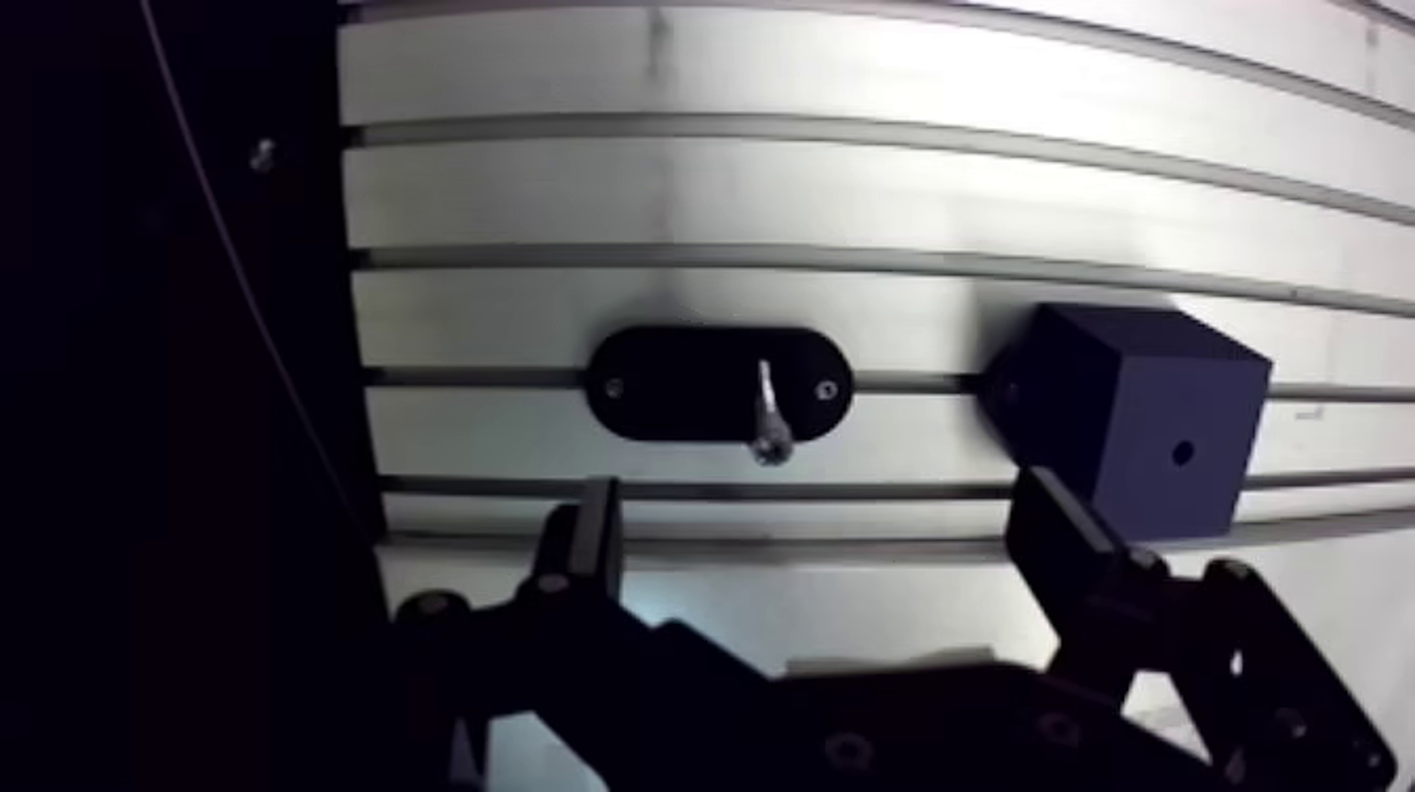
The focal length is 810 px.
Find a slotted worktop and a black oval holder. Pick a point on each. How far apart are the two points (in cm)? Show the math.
Slotted worktop: pixel (843, 188), depth ≈ 29.3 cm
Black oval holder: pixel (706, 384), depth ≈ 30.5 cm
Difference in the image plane ≈ 9.0 cm
Depth difference = 30.5 - 29.3 = 1.2 cm
Distance = sqrt(difference in the image plane^2 + depth difference^2) = sqrt(9.0^2 + 1.2^2) = 9.1 cm
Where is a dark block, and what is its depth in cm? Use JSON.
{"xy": [1127, 411], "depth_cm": 25.0}
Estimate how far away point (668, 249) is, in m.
0.31
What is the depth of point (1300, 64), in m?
0.26
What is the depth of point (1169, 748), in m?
0.09
